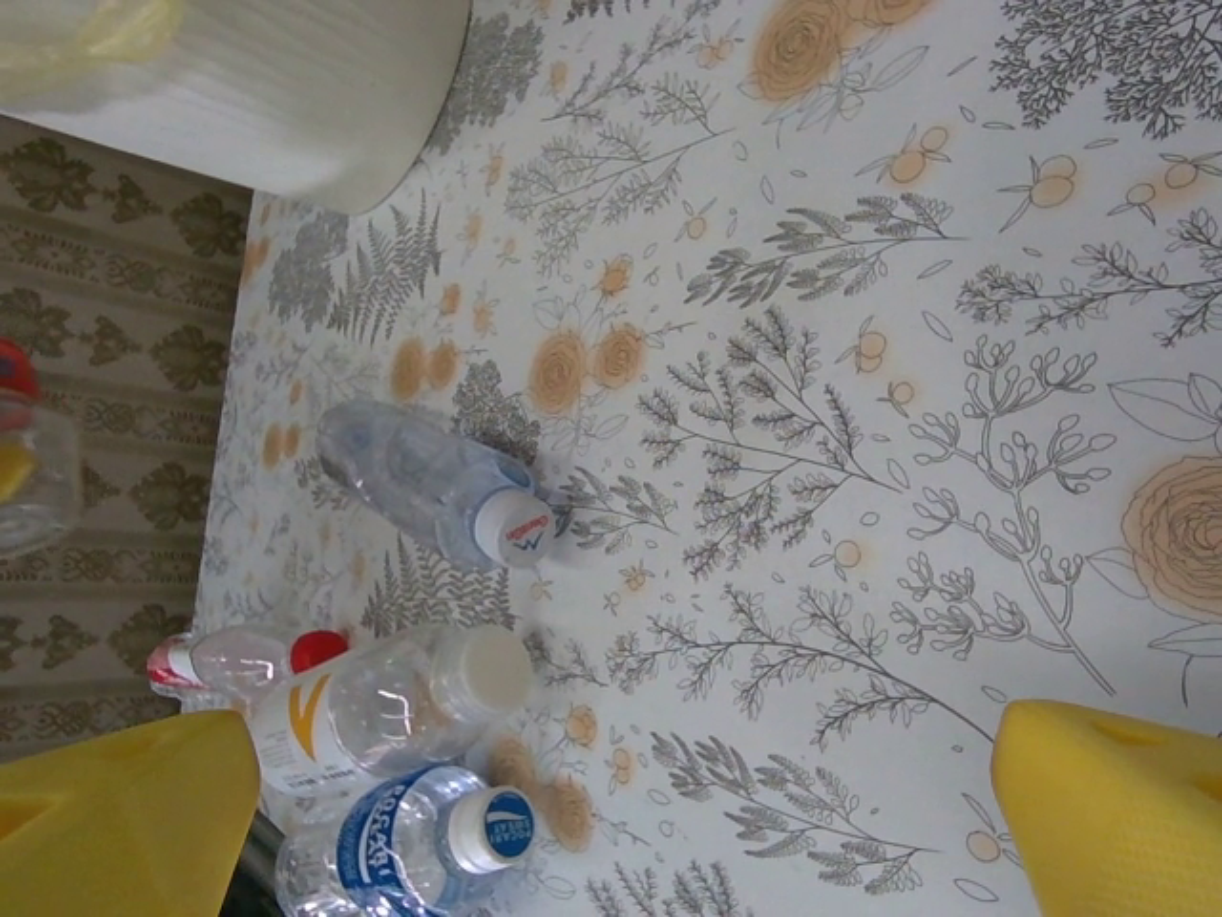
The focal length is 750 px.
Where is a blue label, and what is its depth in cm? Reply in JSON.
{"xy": [506, 816], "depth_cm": 29.9}
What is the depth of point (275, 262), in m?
0.66
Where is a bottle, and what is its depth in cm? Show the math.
Location: (464, 497)
Edge pixels: (411, 535), (458, 436)
Apparent size = sqrt((458 - 411)**2 + (535 - 436)**2) = 110 px
Real size ~ 5.1 cm
Distance from the camera = focal length * real size / apparent size = 750 * 5.1 / 110 = 34.8 cm
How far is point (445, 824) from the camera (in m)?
0.31
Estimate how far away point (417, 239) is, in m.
0.48
